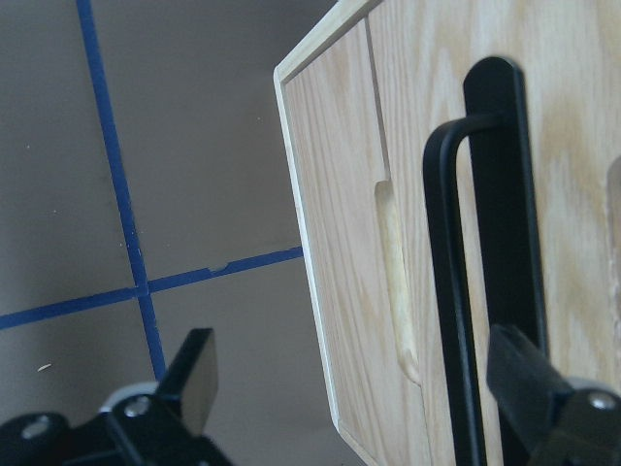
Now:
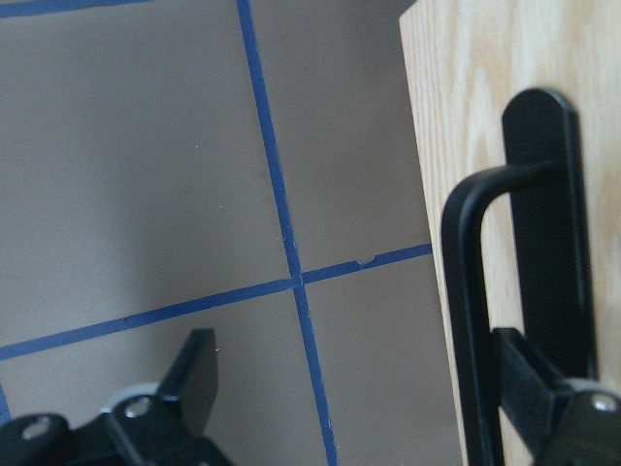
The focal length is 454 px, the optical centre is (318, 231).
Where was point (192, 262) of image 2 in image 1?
[21, 270]
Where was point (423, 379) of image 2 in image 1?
[280, 387]
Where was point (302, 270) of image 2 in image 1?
[148, 278]
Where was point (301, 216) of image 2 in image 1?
[147, 223]
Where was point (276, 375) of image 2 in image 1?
[119, 389]
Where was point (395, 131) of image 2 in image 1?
[247, 140]
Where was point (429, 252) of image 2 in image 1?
[285, 259]
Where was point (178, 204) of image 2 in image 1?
[4, 207]
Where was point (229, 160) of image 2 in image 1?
[65, 162]
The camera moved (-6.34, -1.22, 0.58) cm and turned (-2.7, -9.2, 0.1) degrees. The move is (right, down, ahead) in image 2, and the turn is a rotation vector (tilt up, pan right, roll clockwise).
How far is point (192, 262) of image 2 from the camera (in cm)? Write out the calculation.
In image 1: (21, 270)
Lens distortion: small
Without the rotation = (21, 270) rotated by (2.7, 9.2, -0.1) degrees = (117, 247)
Parallax in x = 117 - 192 = -75 px
Pixels from centre = 117 - 318 = -201 px
Depth = (focal length × move right - pixels from centre × move ahead) / parallax = (454 × (-6.34) - (-201) × 0.58) / (-75) = (-2878.36 - (-116.58)) / (-75) = -2761.78 / (-75) = 36.8 cm
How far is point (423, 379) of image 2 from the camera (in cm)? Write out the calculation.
In image 1: (280, 387)
Lens distortion: small
Without the rotation = (280, 387) rotated by (2.7, 9.2, -0.1) degrees = (353, 363)
Parallax in x = 353 - 423 = -70 px
Pixels from centre = 353 - 318 = 35 px
Depth = (focal length × move right - pixels from centre × move ahead) / parallax = (454 × (-6.34) - 35 × 0.58) / (-70) = (-2878.36 - 20.3) / (-70) = -2898.66 / (-70) = 41.4 cm
